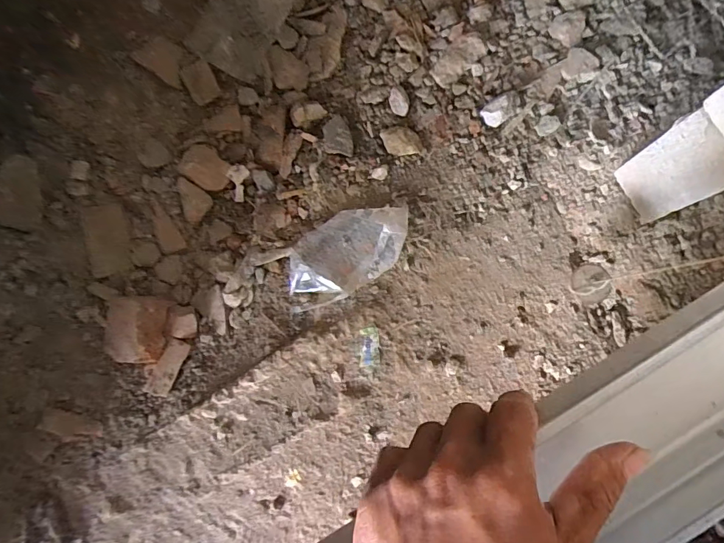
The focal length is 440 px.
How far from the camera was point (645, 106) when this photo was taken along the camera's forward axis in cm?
51.7

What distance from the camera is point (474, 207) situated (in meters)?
0.572

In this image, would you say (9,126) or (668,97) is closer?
(668,97)

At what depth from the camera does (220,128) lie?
2.111 feet

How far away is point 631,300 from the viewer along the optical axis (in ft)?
1.765

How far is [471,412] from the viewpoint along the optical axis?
8.50 inches

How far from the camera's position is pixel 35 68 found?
25.95 inches

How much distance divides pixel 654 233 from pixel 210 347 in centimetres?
57.7

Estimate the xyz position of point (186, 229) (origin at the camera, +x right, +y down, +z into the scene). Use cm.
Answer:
(-24.3, -5.8, 63.0)

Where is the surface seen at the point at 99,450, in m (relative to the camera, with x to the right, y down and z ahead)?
(-0.333, 0.228, 0.584)

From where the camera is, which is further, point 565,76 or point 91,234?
point 91,234

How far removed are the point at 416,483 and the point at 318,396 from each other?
387mm

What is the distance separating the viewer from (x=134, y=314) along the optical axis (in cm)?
57.2

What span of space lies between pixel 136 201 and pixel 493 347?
20.56 inches

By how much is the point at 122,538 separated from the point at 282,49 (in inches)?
27.33

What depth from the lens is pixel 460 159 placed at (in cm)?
58.2

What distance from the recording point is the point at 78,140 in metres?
0.647

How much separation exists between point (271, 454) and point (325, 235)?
0.285 meters

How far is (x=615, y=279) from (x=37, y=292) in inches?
30.49

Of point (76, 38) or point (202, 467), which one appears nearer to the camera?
point (202, 467)

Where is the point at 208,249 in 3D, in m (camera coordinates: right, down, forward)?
(-0.210, -0.030, 0.624)
